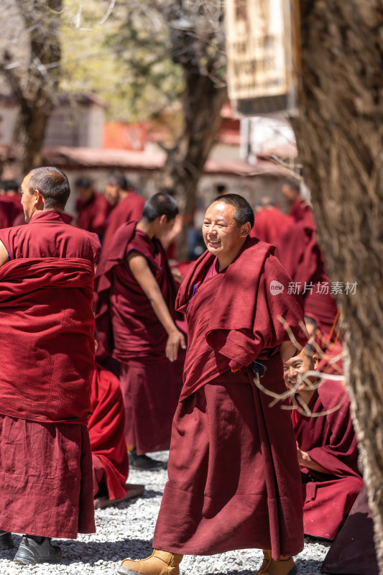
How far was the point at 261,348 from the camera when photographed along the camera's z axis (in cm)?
701

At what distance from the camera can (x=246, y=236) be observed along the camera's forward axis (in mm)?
7484

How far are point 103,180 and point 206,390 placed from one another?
1301 inches

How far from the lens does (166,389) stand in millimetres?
11867

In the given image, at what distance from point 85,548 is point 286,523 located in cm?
165

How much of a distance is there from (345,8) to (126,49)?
20326 mm

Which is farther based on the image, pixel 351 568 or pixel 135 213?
pixel 135 213

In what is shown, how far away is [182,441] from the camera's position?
733 cm

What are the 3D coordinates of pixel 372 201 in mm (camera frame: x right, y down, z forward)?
(446, -211, 4062)

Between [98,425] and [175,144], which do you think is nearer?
[98,425]

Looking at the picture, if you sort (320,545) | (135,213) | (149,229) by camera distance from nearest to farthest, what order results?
1. (320,545)
2. (149,229)
3. (135,213)

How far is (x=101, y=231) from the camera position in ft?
65.7

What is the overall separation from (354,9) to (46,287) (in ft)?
13.2

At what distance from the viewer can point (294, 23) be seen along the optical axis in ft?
13.4

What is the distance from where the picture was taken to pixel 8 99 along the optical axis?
159ft

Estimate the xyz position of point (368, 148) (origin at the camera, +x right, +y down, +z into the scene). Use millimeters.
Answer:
(434, -341, 4051)

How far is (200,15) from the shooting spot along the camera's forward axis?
15.4 m

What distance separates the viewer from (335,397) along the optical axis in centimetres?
863

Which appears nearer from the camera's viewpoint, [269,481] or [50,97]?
[269,481]

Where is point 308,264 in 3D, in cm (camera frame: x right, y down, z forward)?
(101, -20, 1418)

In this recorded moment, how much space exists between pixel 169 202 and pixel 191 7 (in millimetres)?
6415

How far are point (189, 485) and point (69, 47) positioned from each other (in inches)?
948

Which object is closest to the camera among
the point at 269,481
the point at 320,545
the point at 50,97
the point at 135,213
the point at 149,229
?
the point at 269,481
